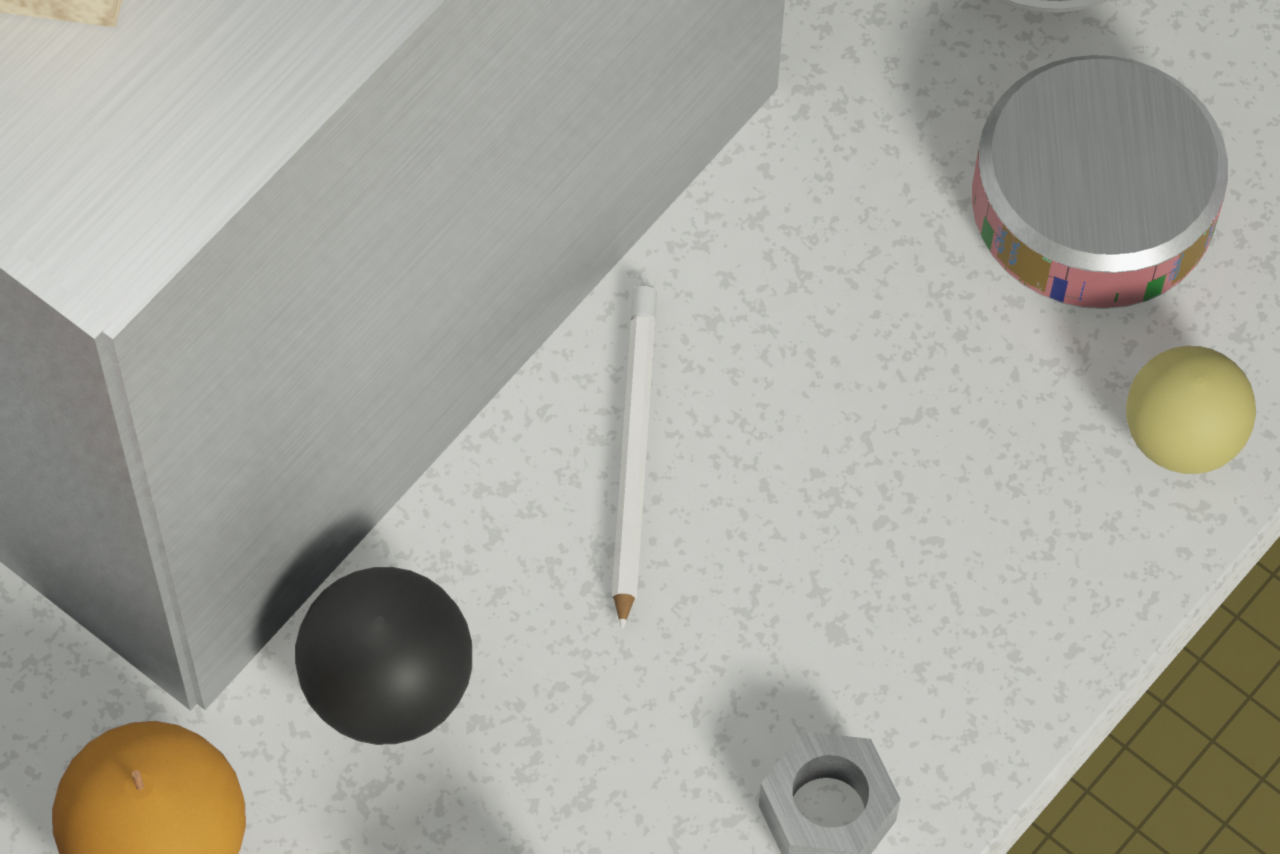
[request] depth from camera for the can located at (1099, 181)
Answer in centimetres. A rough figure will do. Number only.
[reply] 128
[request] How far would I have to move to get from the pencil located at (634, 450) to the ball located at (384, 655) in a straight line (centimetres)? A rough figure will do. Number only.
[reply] 13
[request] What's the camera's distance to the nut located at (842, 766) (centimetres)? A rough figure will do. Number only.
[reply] 120
